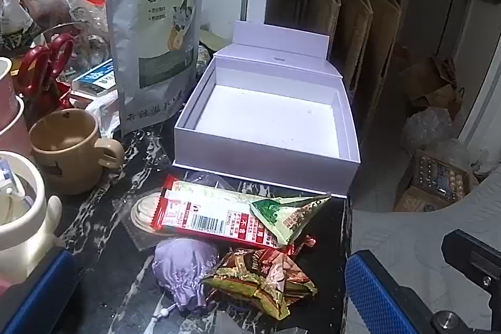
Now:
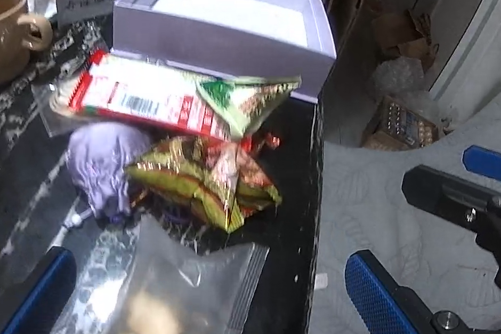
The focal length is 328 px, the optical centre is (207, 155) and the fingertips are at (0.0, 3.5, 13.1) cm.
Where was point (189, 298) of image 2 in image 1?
out of view
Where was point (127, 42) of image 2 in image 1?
[187, 158]
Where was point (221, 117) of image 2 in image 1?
[271, 231]
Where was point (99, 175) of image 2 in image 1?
[182, 281]
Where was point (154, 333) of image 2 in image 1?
out of view
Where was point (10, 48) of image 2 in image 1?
[89, 166]
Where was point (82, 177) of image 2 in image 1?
[169, 283]
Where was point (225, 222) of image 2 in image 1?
[277, 314]
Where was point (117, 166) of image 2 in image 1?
[195, 273]
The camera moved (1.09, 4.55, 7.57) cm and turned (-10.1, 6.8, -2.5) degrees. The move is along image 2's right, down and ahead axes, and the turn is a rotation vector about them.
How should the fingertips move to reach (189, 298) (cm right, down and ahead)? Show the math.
In image 1: out of view, so can't triangulate
Depth by eye ≈ 18.2 cm
Right of the camera ≈ -1.1 cm
Down from the camera ≈ 8.5 cm
Offset = (right, down, depth) − fingertips = (-1.1, 8.5, 18.2) − (0.0, 3.5, 13.1) = (-1.1, 5.0, 5.1) cm
Between the fingers? no
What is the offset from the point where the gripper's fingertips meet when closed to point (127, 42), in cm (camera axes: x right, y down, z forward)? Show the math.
In image 1: (187, 158)
Lens distortion: too large to triangulate
Depth by eye ≈ 31.0 cm
Right of the camera ≈ -8.1 cm
Down from the camera ≈ -11.3 cm
Offset = (right, down, depth) − fingertips = (-8.1, -11.3, 31.0) − (0.0, 3.5, 13.1) = (-8.1, -14.8, 17.9) cm
Between the fingers? no
